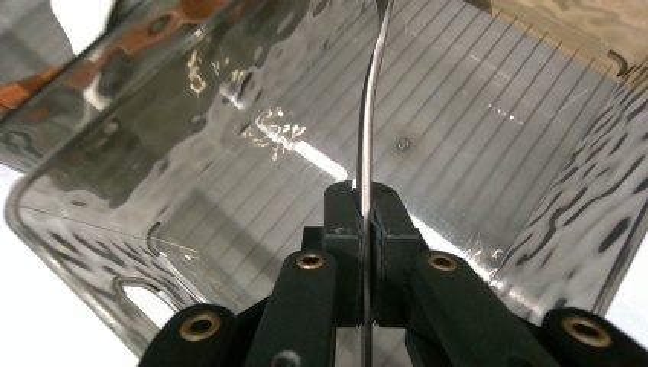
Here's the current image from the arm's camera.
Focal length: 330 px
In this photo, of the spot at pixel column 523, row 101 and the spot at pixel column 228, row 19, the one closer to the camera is the spot at pixel column 228, row 19.
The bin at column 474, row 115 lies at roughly 19 cm from the camera.
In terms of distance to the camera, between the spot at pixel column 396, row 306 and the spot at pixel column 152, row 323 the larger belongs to the spot at pixel column 152, row 323.
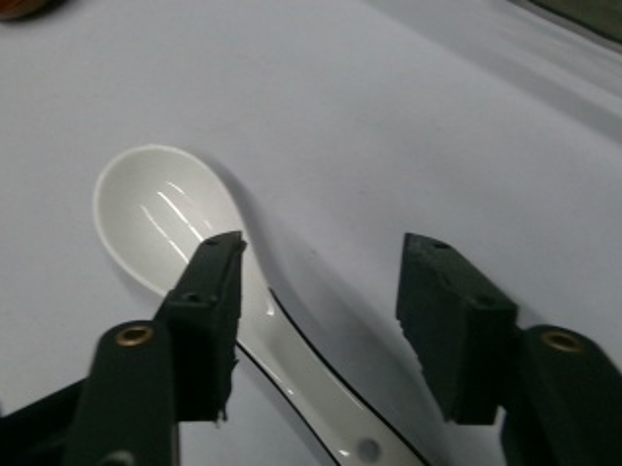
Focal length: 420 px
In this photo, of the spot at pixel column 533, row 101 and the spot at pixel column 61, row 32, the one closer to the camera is the spot at pixel column 533, row 101.
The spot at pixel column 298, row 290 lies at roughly 13 cm from the camera.
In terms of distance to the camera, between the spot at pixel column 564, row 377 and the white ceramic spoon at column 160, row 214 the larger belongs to the white ceramic spoon at column 160, row 214.
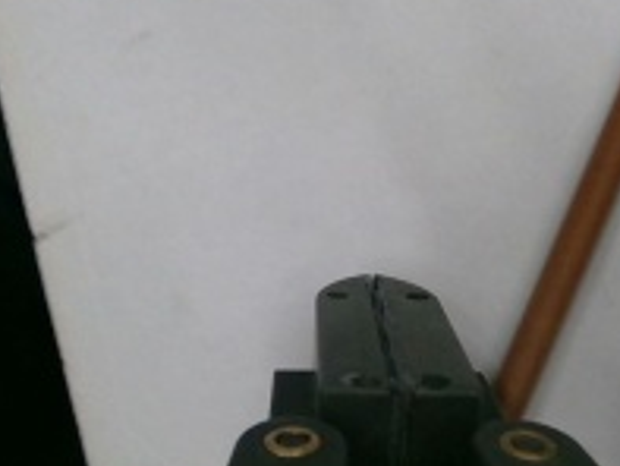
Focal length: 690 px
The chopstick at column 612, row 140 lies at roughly 12 cm from the camera.
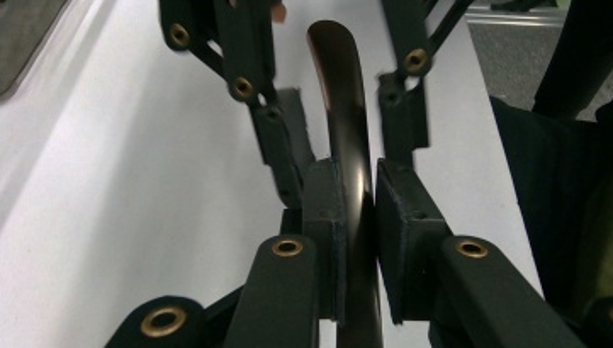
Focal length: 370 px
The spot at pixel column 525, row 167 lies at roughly 26 cm from the camera.
